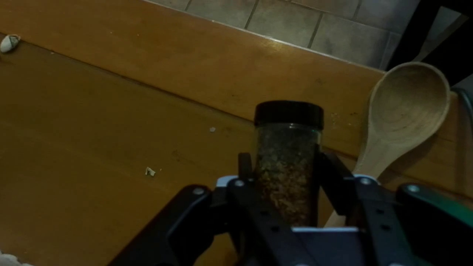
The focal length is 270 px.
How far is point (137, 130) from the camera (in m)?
0.231
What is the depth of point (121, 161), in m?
0.225
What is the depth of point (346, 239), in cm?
9.2
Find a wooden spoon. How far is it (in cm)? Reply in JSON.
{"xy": [409, 100], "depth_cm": 21.5}
